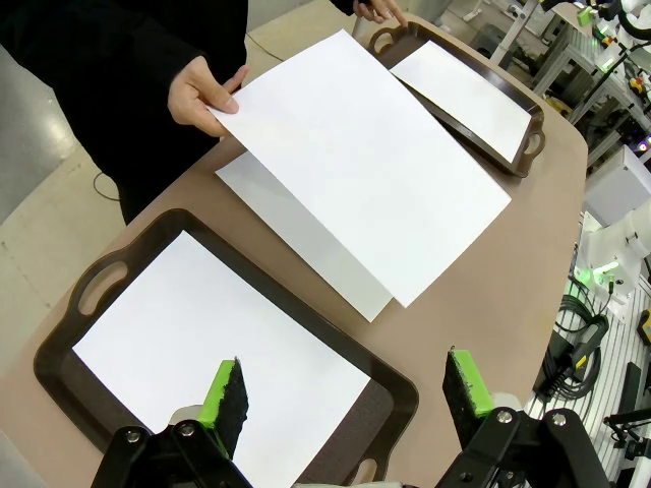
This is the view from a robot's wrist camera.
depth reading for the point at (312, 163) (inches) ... 14.4
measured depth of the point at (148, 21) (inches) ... 13.3
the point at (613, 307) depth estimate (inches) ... 28.7
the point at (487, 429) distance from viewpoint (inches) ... 3.3
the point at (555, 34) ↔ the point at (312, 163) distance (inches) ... 139.8
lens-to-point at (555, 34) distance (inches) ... 97.9
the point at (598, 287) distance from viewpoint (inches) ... 28.5
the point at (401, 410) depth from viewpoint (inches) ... 15.9
